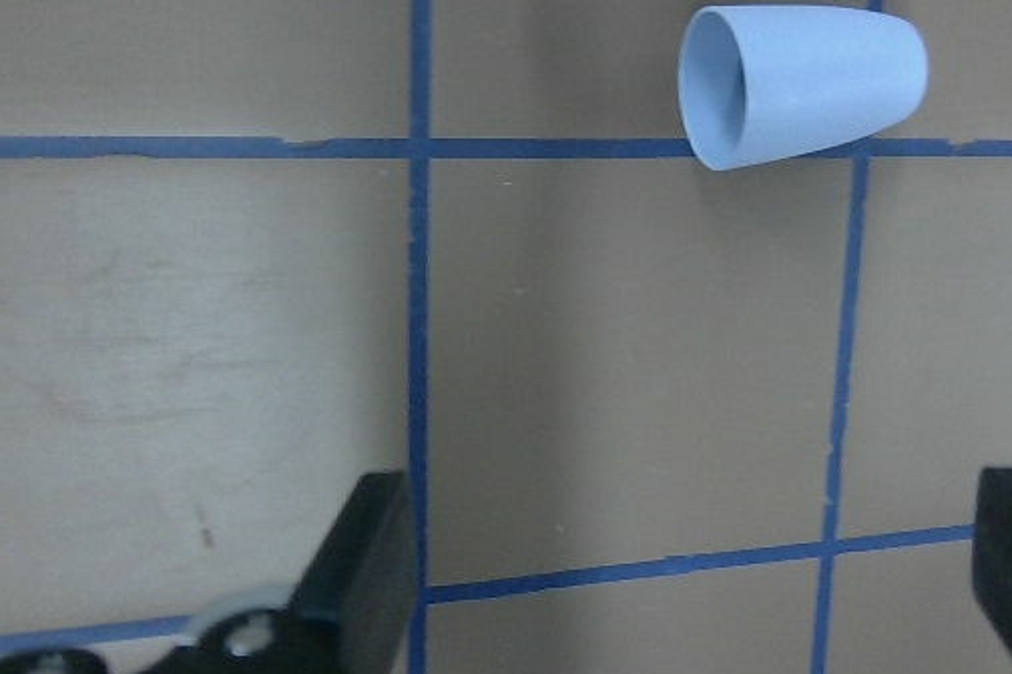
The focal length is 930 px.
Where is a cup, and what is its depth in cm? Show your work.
Pixel: (780, 81)
Endpoints: (679, 89), (926, 79)
Span in the image = sqrt((926 - 679)^2 + (89 - 79)^2) = 247 px
Real span: about 11.9 cm
Depth = focal length * real span / span in the image = 930 * 11.9 / 247 = 44.8 cm
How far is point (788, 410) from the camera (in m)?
0.523
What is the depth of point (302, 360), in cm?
45.4
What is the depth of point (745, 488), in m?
0.522
